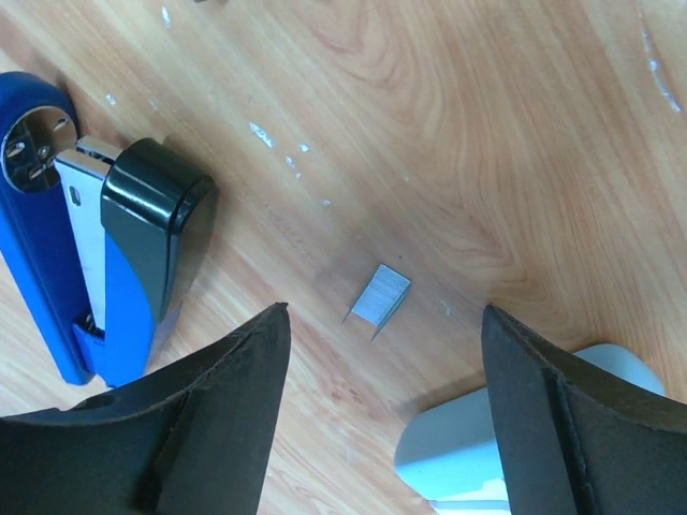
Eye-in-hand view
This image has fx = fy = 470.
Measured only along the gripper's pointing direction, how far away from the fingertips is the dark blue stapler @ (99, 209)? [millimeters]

Roughly 22 millimeters.

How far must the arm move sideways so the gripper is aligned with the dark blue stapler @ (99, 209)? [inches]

3.5 inches left, roughly.

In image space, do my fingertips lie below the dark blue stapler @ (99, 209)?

Yes.

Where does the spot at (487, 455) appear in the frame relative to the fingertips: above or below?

In the frame, the spot at (487, 455) is below the fingertips.

